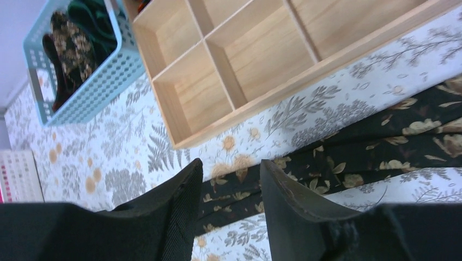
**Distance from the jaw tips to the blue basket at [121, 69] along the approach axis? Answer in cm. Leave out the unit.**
25.3

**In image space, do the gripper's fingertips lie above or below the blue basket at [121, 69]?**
below

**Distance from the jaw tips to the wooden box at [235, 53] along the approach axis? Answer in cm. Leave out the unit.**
22.3

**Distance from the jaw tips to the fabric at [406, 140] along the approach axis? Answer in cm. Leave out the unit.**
6.8

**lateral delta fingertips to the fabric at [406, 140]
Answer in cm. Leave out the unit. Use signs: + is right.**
18.0

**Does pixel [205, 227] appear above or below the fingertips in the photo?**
below

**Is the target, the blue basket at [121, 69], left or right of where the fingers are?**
left

